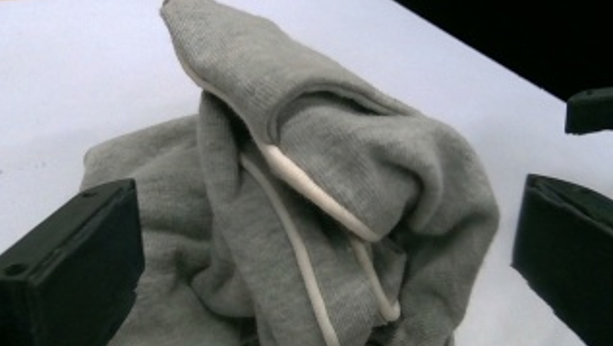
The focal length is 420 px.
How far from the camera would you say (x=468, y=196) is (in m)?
0.10

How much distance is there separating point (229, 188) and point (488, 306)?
0.16 meters

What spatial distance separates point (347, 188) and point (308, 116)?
0.051 ft

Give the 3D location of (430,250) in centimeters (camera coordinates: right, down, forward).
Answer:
(3.1, 1.9, 10.6)

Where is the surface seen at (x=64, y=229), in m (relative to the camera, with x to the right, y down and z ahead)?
(-0.041, 0.009, 0.068)

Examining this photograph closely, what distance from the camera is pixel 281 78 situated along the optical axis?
0.08m

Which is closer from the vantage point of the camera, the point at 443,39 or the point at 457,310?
the point at 457,310

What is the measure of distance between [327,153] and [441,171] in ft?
0.09

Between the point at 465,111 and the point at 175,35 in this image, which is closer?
the point at 175,35

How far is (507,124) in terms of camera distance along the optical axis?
0.34m

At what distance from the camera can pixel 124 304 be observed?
0.08m

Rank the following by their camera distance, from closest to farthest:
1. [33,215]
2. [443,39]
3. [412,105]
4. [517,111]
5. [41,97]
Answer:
[33,215], [41,97], [412,105], [517,111], [443,39]

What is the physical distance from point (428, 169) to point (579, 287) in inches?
1.32

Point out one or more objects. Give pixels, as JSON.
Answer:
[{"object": "cloth", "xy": [310, 200]}]

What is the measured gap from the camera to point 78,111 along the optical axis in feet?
0.76

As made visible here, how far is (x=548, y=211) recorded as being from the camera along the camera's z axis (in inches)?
3.28

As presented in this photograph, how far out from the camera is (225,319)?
0.390 ft

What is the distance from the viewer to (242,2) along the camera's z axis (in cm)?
37.9
